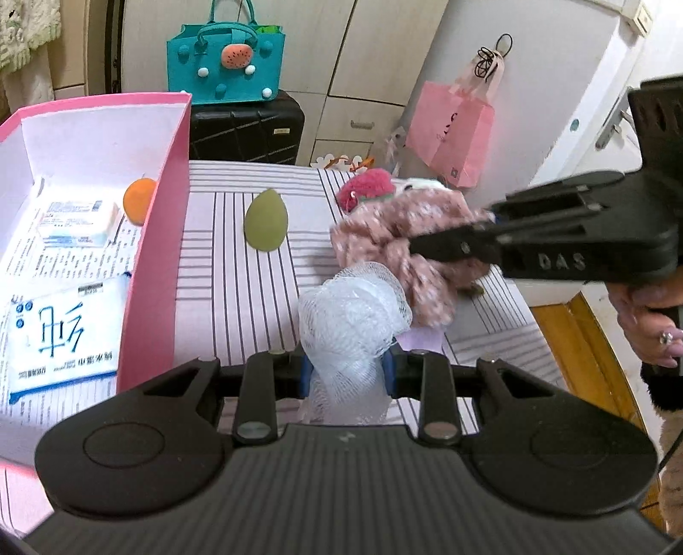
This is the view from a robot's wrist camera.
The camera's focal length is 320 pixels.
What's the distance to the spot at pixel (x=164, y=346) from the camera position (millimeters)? about 158 mm
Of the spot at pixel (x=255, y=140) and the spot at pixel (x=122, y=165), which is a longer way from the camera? the spot at pixel (x=255, y=140)
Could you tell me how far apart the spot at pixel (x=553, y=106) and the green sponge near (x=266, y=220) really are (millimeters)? about 750 mm
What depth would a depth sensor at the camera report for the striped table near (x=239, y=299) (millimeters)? about 236 mm
